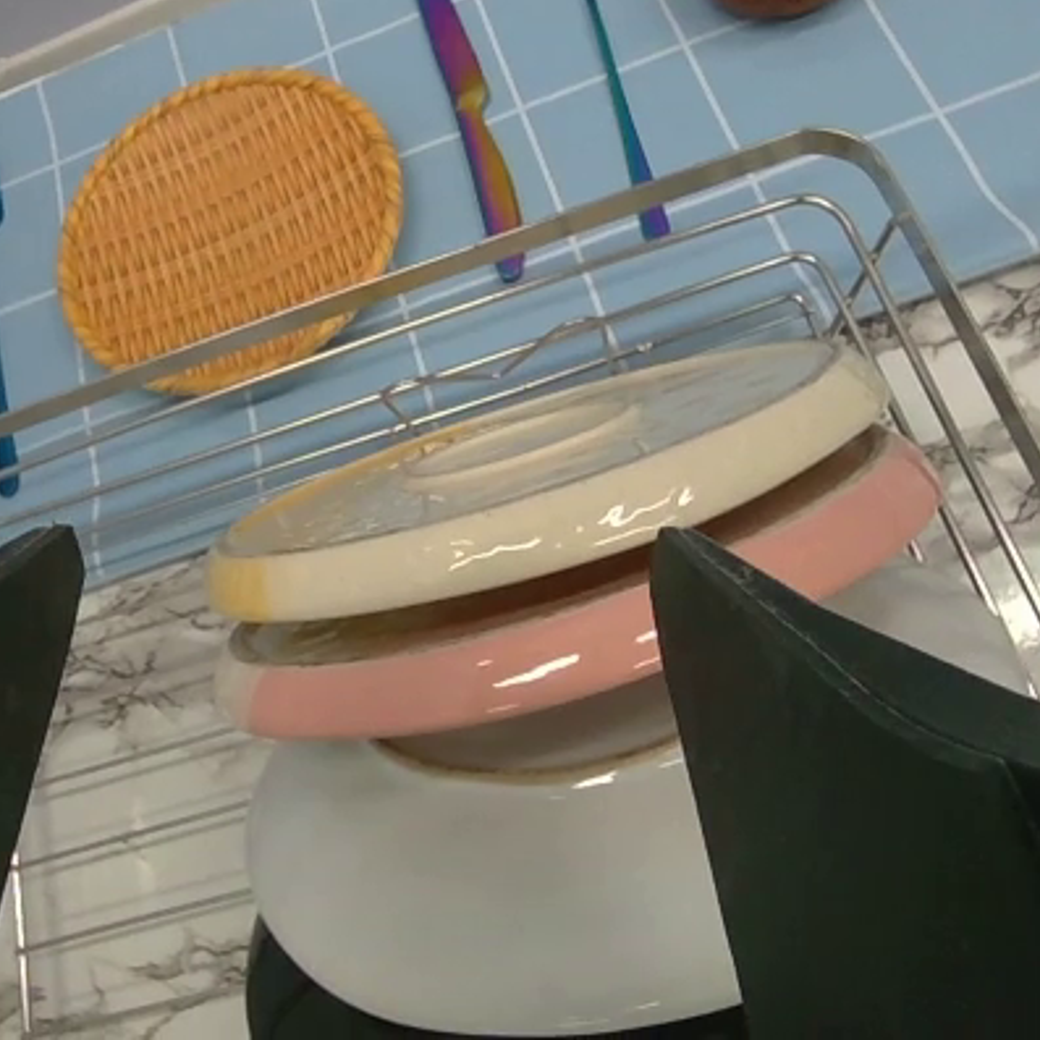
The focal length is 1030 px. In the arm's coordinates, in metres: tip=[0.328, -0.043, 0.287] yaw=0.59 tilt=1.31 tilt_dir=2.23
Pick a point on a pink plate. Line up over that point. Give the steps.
Pink plate: at (551, 640)
Going straight down, the gripper lands at: (459, 646)
Error right in the picture ≈ 0.019 m
Error up in the picture ≈ -0.001 m
Picture right, in the arm's axes = (cos(yaw), sin(yaw)) = (cos(0.59), sin(0.59)) = (0.831, 0.556)
Picture up, in the arm's axes = (-sin(yaw), cos(yaw)) = (-0.556, 0.831)
Move = error right × picture right + error up × picture up = 0.019 × (0.831, 0.556) + (-0.001) × (-0.556, 0.831) = (0.016, 0.010) m
Target = tip + move = (0.328, -0.043) + (0.016, 0.010) = (0.344, -0.033) m
Length of the move = √(0.016² + 0.010²) = 0.019 m
Lined up to begin with (within 0.02 m)? 0.019 < 0.02, so yes
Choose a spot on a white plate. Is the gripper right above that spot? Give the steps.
White plate: at (488, 881)
Going straight down, the gripper lands at: (459, 646)
Error right in the picture ≈ -0.004 m
Error up in the picture ≈ -0.043 m
Picture right, in the arm's axes = (cos(yaw), sin(yaw)) = (cos(0.59), sin(0.59)) = (0.831, 0.556)
Picture up, in the arm's axes = (-sin(yaw), cos(yaw)) = (-0.556, 0.831)
Move = error right × picture right + error up × picture up = -0.004 × (0.831, 0.556) + (-0.043) × (-0.556, 0.831) = (0.021, -0.038) m
Target = tip + move = (0.328, -0.043) + (0.021, -0.038) = (0.349, -0.081) m
Length of the move = √(0.021² + (-0.038)²) = 0.043 m
Lined up (within 0.02 m)? 0.043 ≥ 0.02, so no
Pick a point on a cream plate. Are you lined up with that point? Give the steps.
Cream plate: at (559, 483)
Going straight down, the gripper lands at: (459, 646)
Error right in the picture ≈ 0.021 m
Error up in the picture ≈ 0.037 m
Picture right, in the arm's axes = (cos(yaw), sin(yaw)) = (cos(0.59), sin(0.59)) = (0.831, 0.556)
Picture up, in the arm's axes = (-sin(yaw), cos(yaw)) = (-0.556, 0.831)
Move = error right × picture right + error up × picture up = 0.021 × (0.831, 0.556) + 0.037 × (-0.556, 0.831) = (-0.003, 0.042) m
Target = tip + move = (0.328, -0.043) + (-0.003, 0.042) = (0.325, -0.001) m
Length of the move = √((-0.003)² + 0.042²) = 0.042 m
Lined up (within 0.02 m)? 0.042 ≥ 0.02, so no
